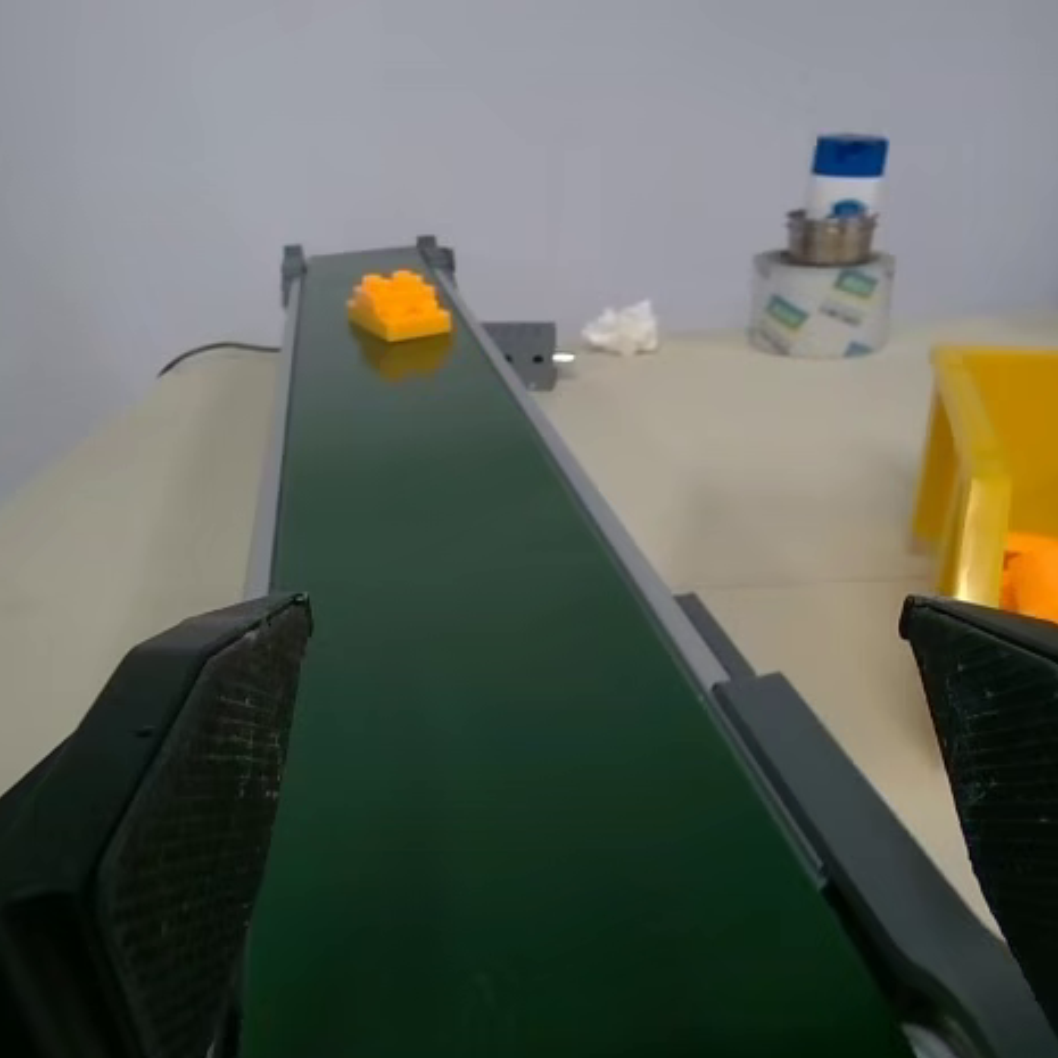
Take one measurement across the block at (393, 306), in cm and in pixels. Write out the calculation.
True span ≈ 5.0 cm
Endpoints: (348, 313), (441, 300)
Apparent span = √((441 - 348)² + (313 - 300)²) = 94 px
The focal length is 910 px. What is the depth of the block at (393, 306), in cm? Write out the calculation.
Distance from the camera = focal length · true span / apparent span = 910 · 5.0 / 94 = 48.4 cm
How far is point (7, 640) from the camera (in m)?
0.335
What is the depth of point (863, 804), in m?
0.141
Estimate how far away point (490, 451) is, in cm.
28.4
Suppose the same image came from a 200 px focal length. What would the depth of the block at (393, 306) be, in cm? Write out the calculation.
Distance from the camera = focal length · true span / apparent span = 200 · 5.0 / 94 = 10.6 cm
